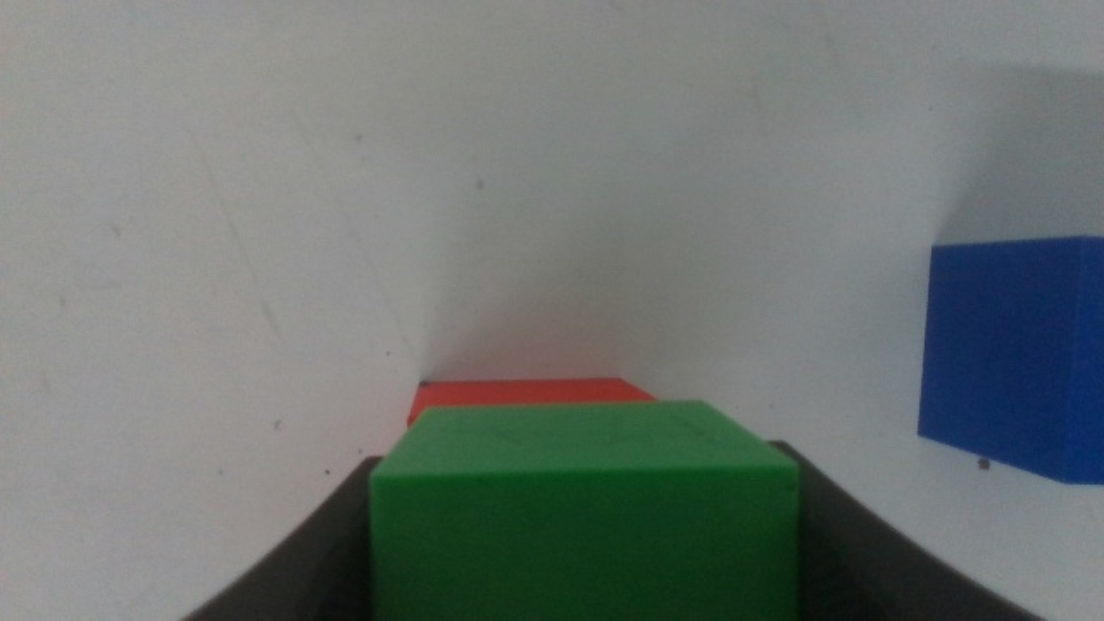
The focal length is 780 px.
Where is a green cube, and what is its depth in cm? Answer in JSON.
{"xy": [583, 508], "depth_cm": 9.0}
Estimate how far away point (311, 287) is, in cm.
18.0
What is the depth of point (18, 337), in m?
0.17
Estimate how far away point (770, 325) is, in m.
0.19
